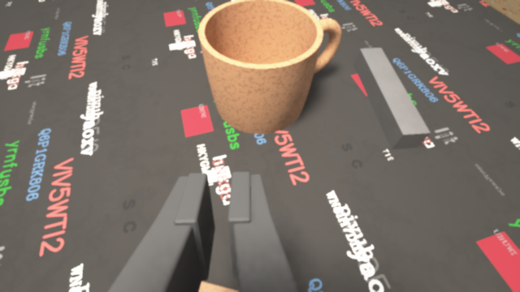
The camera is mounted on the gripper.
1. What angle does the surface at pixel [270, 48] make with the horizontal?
87 deg
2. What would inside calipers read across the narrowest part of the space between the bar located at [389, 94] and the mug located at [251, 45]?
3 centimeters
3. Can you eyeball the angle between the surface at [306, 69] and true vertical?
1 deg
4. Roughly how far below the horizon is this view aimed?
56 deg
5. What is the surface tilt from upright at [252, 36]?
2 deg
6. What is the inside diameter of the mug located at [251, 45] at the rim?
8 centimeters
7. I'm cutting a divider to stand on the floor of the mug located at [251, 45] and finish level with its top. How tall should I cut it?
6 centimeters
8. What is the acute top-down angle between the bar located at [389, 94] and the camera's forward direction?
6 deg
